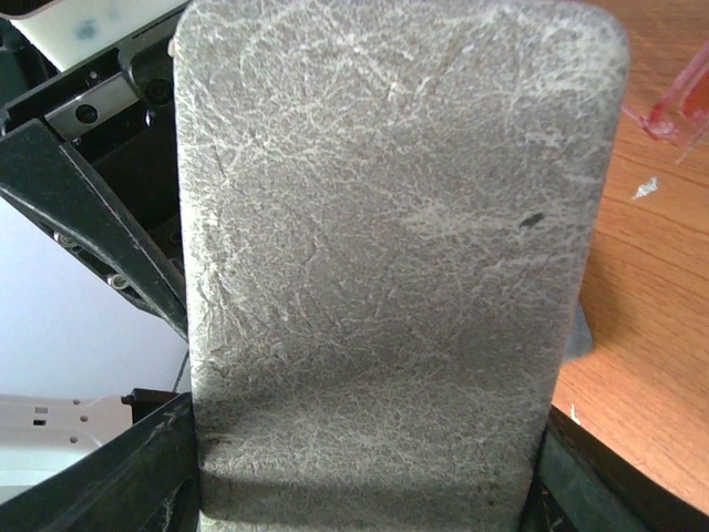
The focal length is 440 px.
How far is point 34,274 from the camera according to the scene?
22.33 inches

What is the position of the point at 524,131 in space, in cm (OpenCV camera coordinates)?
(2.5, -2.0, 6.4)

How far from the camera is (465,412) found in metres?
0.079

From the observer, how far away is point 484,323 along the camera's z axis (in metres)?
0.074

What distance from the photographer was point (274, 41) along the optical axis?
0.202ft

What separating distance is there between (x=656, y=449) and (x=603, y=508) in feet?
0.552

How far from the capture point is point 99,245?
105 mm

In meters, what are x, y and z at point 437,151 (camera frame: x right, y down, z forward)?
(0.013, -0.017, 0.065)

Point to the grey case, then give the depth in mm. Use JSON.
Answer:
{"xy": [388, 255], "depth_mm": 71}

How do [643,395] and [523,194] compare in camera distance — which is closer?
[523,194]

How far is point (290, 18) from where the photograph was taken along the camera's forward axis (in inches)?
2.37

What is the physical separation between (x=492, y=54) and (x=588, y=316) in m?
0.203

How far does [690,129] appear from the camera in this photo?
7.98 inches

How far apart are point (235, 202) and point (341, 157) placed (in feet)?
0.060

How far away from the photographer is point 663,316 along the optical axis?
200 mm

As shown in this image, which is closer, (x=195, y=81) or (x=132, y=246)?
(x=195, y=81)

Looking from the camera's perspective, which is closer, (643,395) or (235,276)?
(235,276)
